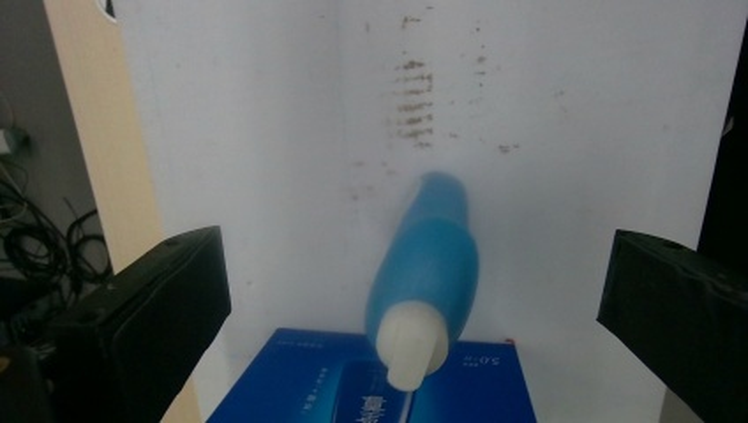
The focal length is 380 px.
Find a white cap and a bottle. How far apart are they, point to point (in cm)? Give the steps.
White cap: at (411, 333), depth ≈ 16.8 cm
Bottle: at (422, 295), depth ≈ 18.2 cm
Gap in the image plane ≈ 1.5 cm
Depth gap = 18.2 − 16.8 = 1.4 cm
Distance = √(gap in the image plane² + depth gap²) = √(1.5² + 1.4²) = 2.1 cm
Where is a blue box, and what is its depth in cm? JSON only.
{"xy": [313, 381], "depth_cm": 32.9}
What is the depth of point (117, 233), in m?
0.436
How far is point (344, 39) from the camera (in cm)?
31.7
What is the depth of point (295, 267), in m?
0.386
